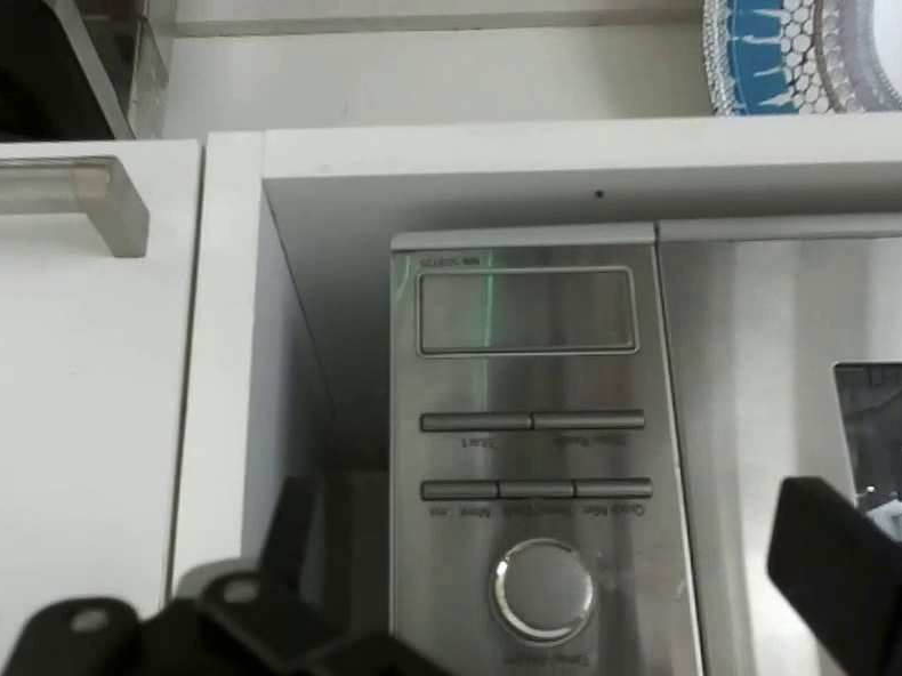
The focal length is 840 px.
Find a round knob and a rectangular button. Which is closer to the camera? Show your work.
Round knob: pixel (544, 595), depth ≈ 22.6 cm
Rectangular button: pixel (442, 489), depth ≈ 24.9 cm
Depths: 22.6 < 24.9
Answer: round knob
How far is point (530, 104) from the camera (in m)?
0.720
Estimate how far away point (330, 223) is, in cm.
29.6
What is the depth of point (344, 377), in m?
0.432
